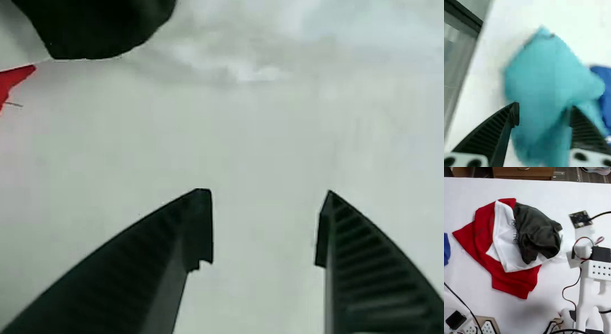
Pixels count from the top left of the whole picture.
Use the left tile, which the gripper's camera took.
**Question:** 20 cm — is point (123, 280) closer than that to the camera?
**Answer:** Yep.

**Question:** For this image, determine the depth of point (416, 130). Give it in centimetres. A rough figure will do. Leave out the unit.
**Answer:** 23

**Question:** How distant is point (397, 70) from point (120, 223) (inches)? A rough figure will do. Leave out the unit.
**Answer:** 6

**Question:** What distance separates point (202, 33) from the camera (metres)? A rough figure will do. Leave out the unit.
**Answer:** 0.21

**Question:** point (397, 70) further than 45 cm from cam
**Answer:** Nope.

